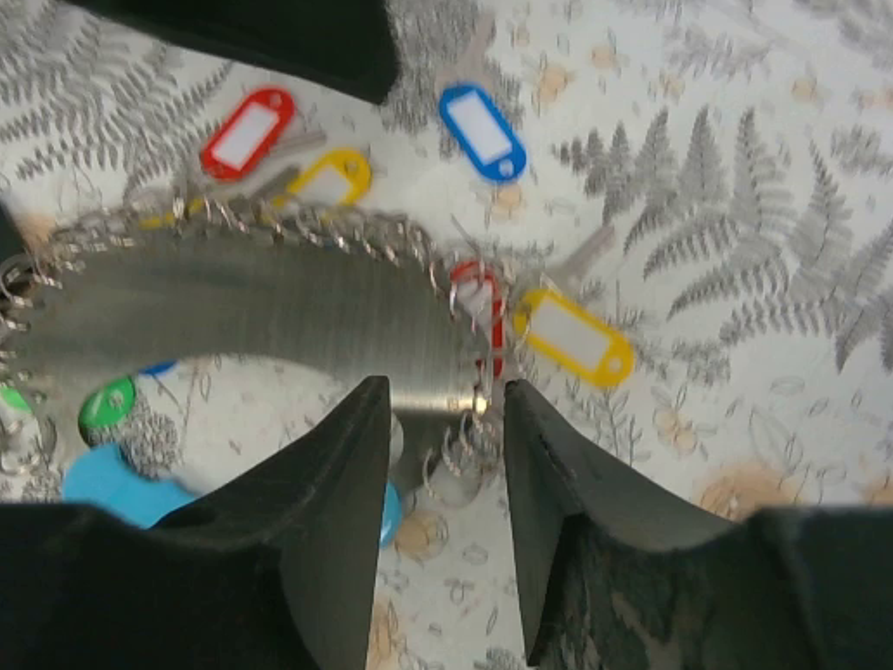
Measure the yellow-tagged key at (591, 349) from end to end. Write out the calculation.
Real size ~ 4.8 cm
Edge pixels: (521, 303), (629, 375)
Apparent size = sqrt((629 - 521)**2 + (375 - 303)**2) = 130 px
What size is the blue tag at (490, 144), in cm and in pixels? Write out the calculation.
Real size ~ 4.8 cm
Edge pixels: (451, 87), (514, 178)
Apparent size = sqrt((514 - 451)**2 + (178 - 87)**2) = 111 px
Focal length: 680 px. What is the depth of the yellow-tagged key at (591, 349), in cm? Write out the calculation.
Distance from the camera = focal length * real size / apparent size = 680 * 4.8 / 130 = 25.1 cm
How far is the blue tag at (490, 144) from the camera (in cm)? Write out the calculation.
Distance from the camera = focal length * real size / apparent size = 680 * 4.8 / 111 = 29.4 cm
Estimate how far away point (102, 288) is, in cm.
24.7
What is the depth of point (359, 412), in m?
0.119
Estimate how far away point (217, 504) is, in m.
0.079
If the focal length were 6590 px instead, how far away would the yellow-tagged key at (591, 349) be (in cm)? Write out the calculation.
Distance from the camera = focal length * real size / apparent size = 6590 * 4.8 / 130 = 243.3 cm
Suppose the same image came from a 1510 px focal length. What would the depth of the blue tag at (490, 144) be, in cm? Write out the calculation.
Distance from the camera = focal length * real size / apparent size = 1510 * 4.8 / 111 = 65.3 cm
